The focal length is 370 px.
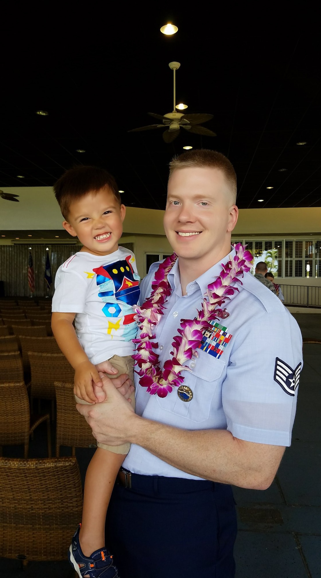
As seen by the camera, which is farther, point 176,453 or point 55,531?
point 55,531

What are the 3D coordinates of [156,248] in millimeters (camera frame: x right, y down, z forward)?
(-176, -1921, 17547)

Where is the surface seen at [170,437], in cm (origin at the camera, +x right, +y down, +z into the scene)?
(3, 44, 110)

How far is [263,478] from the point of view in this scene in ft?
3.41

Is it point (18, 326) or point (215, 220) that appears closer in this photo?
point (215, 220)

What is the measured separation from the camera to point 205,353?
1.22m

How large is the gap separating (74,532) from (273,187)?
39.9 feet

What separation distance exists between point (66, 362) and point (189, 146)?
652 cm

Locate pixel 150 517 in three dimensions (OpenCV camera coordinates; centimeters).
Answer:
(-3, 73, 120)

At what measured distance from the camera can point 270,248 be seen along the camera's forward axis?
18.1 meters

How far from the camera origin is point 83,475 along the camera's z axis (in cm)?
288

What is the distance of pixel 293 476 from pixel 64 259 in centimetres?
1907

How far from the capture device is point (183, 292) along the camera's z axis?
4.81 feet

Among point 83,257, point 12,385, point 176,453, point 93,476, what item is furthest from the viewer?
point 12,385

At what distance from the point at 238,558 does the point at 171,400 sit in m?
1.51

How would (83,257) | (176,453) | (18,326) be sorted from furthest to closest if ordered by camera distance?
1. (18,326)
2. (83,257)
3. (176,453)

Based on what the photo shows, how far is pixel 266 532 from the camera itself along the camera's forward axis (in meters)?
2.32

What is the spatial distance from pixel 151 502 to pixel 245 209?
16408 millimetres

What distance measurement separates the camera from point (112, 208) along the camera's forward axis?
1.62 m

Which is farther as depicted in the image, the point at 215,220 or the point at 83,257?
the point at 83,257

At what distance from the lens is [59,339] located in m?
1.40

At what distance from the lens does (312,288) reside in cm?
1734

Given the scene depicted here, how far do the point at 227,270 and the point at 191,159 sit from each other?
1.33ft
